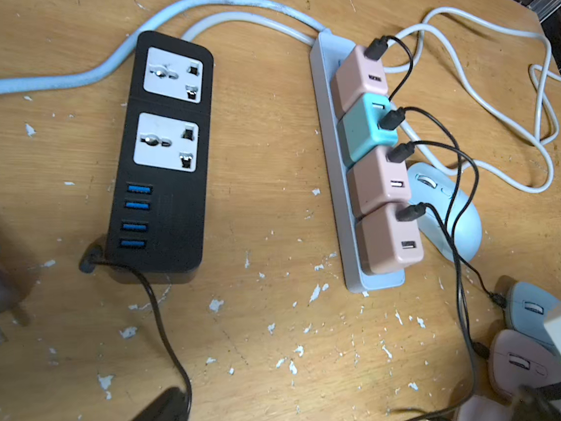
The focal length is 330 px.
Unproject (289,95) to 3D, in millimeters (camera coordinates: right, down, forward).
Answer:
(11, -98, 310)

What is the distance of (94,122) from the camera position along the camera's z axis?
0.817ft

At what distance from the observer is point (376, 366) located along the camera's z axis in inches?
10.02

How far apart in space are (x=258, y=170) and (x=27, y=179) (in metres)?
0.139

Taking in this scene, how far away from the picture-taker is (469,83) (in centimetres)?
40.6

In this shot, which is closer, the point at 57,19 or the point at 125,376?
the point at 125,376

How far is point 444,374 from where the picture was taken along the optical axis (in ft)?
0.888

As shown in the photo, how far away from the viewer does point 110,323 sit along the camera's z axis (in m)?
0.215

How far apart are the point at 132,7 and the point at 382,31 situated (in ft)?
0.869

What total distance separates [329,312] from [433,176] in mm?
159

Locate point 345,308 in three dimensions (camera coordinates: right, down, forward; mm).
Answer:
(54, 74, 261)

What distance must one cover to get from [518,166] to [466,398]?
29.9 cm

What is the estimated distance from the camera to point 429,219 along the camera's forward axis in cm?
29.1

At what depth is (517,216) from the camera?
372mm

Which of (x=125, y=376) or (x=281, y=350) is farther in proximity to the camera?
(x=281, y=350)

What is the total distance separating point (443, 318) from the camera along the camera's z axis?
0.945ft

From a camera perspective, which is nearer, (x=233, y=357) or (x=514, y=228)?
(x=233, y=357)
